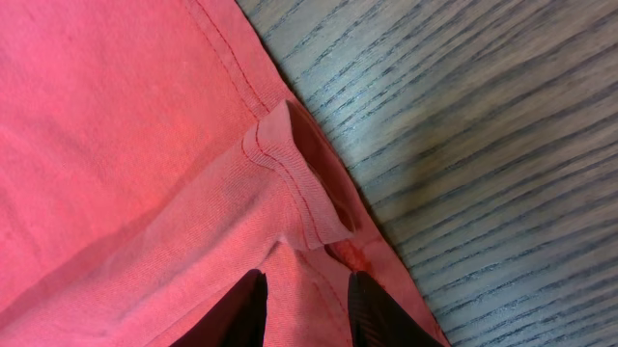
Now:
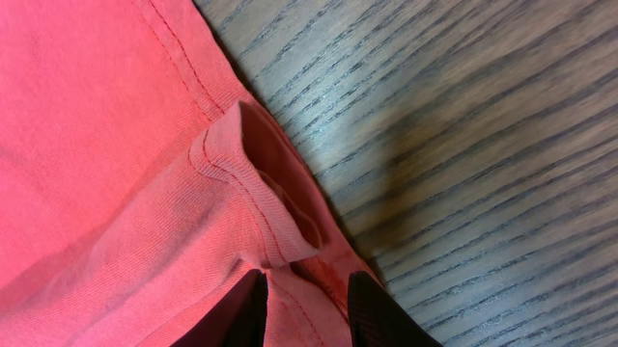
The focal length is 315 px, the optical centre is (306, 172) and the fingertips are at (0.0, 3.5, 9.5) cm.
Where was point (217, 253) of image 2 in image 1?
[260, 235]
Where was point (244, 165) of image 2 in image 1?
[293, 154]
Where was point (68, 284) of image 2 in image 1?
[126, 261]
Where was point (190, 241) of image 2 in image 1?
[236, 224]
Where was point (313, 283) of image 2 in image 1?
[344, 265]
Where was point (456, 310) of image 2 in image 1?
[475, 295]
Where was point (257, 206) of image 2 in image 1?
[300, 192]
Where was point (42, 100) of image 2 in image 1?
[106, 98]
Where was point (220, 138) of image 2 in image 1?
[271, 130]
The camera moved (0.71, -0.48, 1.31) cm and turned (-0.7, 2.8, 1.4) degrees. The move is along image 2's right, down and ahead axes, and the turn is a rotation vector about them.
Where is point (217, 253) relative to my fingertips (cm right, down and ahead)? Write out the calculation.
Match in image 1: (260, 235)
Lens distortion: small
With the camera's turn undone = (260, 235) rotated by (0.7, -2.8, -1.4) degrees = (246, 233)
Disparity in x = 246 - 217 = 29 px
Pixels from centre = 246 - 306 = -60 px
Depth = (focal length × move right - pixels from centre × move ahead) / disparity = (315 × 0.71 - (-60) × 1.31) / 29 = (223.65 - (-78.6)) / 29 = 302.25 / 29 = 10.4 cm
Right of the camera = (x - centre x) × depth / focal length = (217 - 306) × 10.4 / 315 = -2.9 cm
Down from the camera = (y - centre y) × depth / focal length = (253 - 172) × 10.4 / 315 = 2.7 cm
Offset = (right, down, depth) - fingertips = (-2.9, 2.7, 10.4) - (0.0, 3.5, 9.5) = (-2.9, -0.8, 0.9) cm
Would closing now pinch that exact spot? maybe
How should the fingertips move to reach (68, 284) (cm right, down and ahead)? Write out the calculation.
Match in image 1: (126, 261)
Lens distortion: small
With the camera's turn undone = (126, 261) rotated by (0.7, -2.8, -1.4) degrees = (108, 264)
Disparity in x = 108 - 68 = 40 px
Pixels from centre = 108 - 306 = -198 px
Depth = (focal length × move right - pixels from centre × move ahead) / disparity = (315 × 0.71 - (-198) × 1.31) / 40 = (223.65 - (-259.38)) / 40 = 483.03 / 40 = 12.1 cm
Right of the camera ≈ -9.3 cm
Down from the camera ≈ 4.4 cm
Offset = (right, down, depth) - fingertips = (-9.3, 4.4, 12.1) - (0.0, 3.5, 9.5) = (-9.3, 0.9, 2.6) cm
Would closing now pinch that exact spot? no
